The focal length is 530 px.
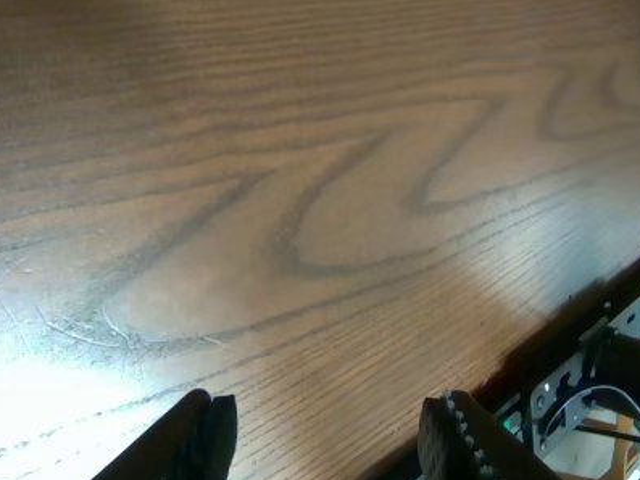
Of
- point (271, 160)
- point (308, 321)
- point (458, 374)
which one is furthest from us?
point (458, 374)

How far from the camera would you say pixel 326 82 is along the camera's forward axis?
26.2 cm

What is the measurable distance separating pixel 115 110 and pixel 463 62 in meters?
0.21

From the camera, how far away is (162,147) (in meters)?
0.22

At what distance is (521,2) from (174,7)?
246 millimetres

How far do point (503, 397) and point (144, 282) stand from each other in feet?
0.90

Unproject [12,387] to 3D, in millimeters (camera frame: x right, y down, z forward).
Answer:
(-115, 55, 196)

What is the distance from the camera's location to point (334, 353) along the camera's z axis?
0.29 metres

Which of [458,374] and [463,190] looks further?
[458,374]

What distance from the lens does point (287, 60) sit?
9.69 inches

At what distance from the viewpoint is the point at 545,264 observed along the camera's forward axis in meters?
0.41

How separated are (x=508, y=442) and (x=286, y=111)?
203 millimetres

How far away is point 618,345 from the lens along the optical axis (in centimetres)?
40.8

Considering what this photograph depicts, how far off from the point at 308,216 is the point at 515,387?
0.733 ft

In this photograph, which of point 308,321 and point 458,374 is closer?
point 308,321

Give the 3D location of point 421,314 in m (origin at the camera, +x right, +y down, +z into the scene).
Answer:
(0.064, 0.047, 0.331)

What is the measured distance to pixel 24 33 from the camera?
182 millimetres

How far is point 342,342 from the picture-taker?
0.961 feet

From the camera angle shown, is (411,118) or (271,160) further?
(411,118)

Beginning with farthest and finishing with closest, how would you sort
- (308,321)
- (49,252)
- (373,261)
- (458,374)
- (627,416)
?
(627,416) > (458,374) > (373,261) > (308,321) > (49,252)

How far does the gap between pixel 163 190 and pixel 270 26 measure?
9.0 centimetres

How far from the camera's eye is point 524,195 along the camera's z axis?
380 millimetres

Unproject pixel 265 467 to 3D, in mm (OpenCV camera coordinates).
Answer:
(-28, 119, 274)
